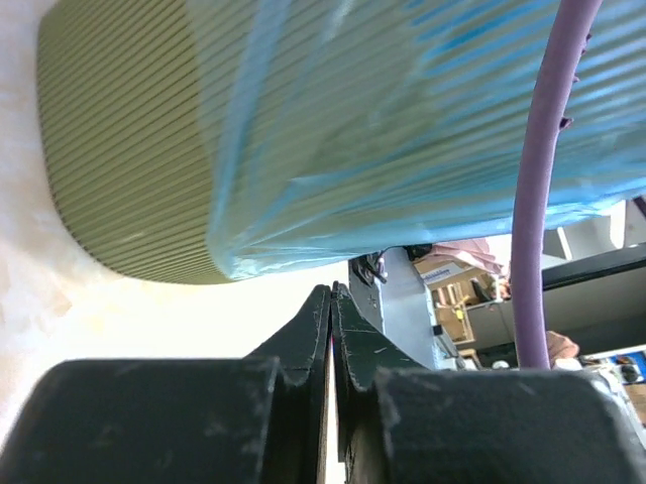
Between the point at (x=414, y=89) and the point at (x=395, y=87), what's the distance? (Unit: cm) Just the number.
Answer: 0.7
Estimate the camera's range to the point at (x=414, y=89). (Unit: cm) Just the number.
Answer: 13.6
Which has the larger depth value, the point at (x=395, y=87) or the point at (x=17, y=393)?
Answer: point at (x=17, y=393)
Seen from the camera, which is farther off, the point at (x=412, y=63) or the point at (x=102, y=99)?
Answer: point at (x=102, y=99)
